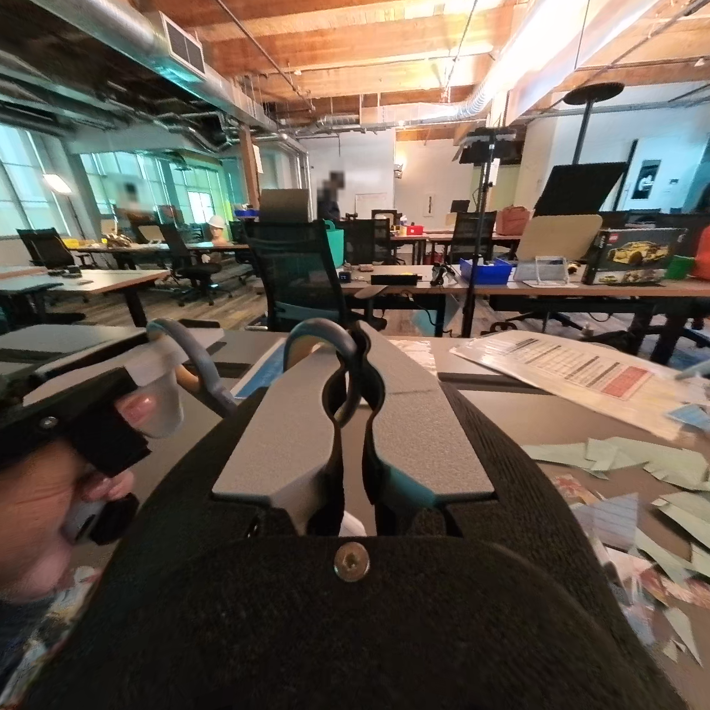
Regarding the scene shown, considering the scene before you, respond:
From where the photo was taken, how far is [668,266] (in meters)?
1.52

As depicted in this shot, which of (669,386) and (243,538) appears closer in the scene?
(243,538)

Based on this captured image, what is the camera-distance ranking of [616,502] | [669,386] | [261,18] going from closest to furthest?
[616,502], [669,386], [261,18]

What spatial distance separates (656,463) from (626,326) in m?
3.51

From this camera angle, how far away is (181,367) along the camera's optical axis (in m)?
0.19

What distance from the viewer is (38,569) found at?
14.9cm

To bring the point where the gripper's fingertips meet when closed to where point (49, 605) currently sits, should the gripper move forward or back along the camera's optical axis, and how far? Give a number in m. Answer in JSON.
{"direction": "forward", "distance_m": 0.029}

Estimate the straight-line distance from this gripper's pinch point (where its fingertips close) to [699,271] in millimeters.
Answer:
2380

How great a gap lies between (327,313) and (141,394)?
1.21 meters

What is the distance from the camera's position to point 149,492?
26.6cm

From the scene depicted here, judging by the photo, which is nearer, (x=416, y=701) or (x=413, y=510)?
(x=416, y=701)

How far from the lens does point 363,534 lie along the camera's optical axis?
225 millimetres

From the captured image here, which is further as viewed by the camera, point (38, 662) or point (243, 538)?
point (38, 662)

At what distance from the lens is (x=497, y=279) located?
1.59 metres

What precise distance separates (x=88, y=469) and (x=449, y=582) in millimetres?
199

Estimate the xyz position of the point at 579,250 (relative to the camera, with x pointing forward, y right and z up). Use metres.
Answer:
(1.551, 1.170, 0.544)

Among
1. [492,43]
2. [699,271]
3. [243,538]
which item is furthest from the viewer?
[492,43]

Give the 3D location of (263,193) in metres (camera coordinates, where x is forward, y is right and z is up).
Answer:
(1.807, -0.553, 0.979)

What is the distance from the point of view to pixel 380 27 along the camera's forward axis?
4138mm

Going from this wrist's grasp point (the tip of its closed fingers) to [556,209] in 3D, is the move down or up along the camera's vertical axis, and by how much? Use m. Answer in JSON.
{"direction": "up", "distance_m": 0.688}

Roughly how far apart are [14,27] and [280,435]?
687.1 centimetres

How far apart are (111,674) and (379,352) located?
0.308 ft

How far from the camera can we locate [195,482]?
6.7cm

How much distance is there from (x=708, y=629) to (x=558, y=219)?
1719mm

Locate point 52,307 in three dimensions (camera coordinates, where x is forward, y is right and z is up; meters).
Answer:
(4.062, -4.127, 0.653)

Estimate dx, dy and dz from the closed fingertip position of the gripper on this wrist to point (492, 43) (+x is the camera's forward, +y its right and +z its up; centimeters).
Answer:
(391.7, 188.3, 424.9)

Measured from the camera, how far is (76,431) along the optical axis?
14.7cm
